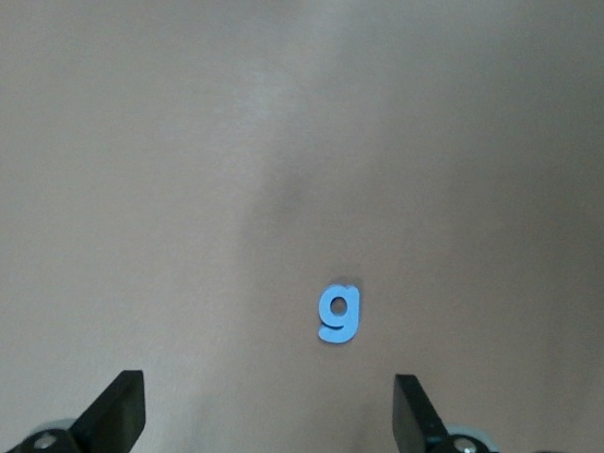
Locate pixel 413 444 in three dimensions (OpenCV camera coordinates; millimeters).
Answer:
(33, 64, 122)

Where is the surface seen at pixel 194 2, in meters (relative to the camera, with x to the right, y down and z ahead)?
(-0.065, -0.136, 0.257)

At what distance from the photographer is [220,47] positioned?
256 millimetres

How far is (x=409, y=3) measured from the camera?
0.261 m

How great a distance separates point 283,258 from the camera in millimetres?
253

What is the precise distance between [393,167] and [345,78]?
6.2 cm

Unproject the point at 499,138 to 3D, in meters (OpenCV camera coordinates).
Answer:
(0.121, -0.054, 0.260)

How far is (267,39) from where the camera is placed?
0.844 ft

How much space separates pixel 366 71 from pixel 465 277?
0.139 metres

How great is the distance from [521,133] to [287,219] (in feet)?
0.501

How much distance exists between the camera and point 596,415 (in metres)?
0.257

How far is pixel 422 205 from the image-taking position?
0.257 metres

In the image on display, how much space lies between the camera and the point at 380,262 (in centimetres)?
25.5

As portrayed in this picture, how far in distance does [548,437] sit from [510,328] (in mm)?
71

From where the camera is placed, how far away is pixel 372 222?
25.6 cm

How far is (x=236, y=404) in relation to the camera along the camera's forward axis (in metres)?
0.249

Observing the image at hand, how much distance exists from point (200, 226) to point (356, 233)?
93 mm

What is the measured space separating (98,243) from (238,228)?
0.084 meters
